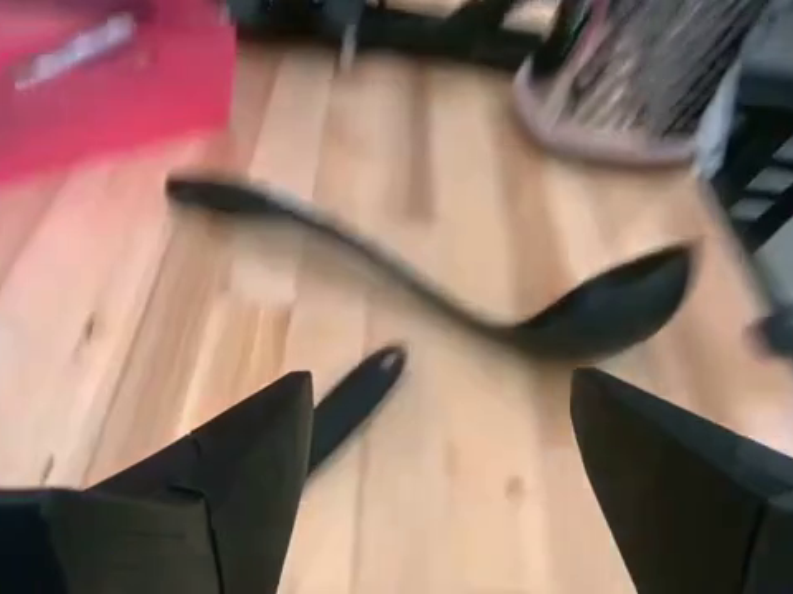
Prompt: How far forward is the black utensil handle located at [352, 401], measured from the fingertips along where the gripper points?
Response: 14.1 centimeters.

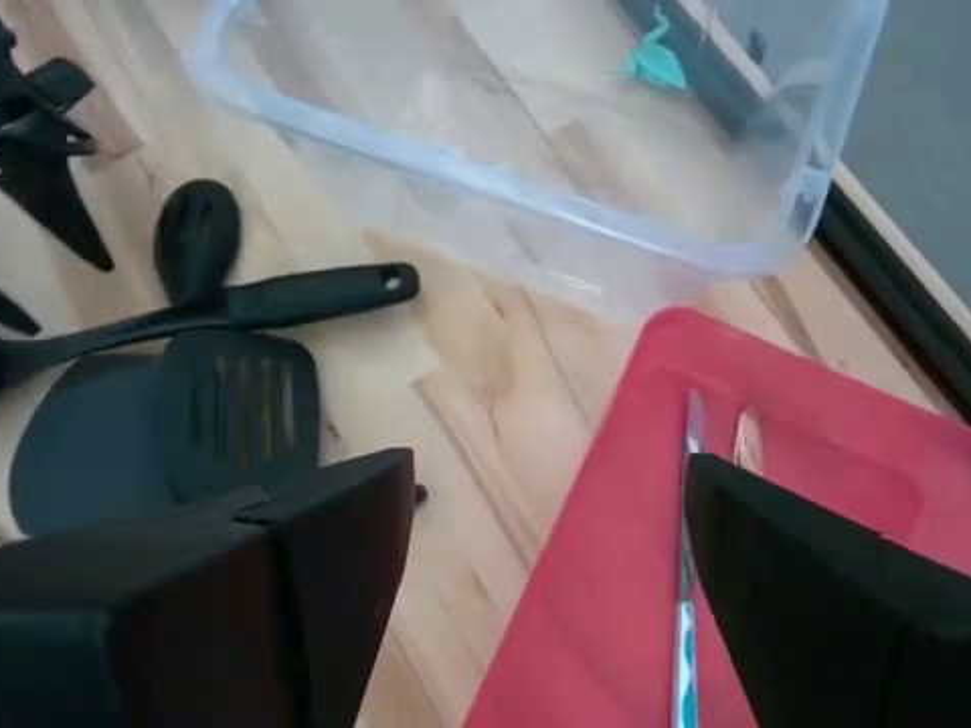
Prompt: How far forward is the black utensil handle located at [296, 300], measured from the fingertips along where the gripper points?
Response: 26.0 centimeters.

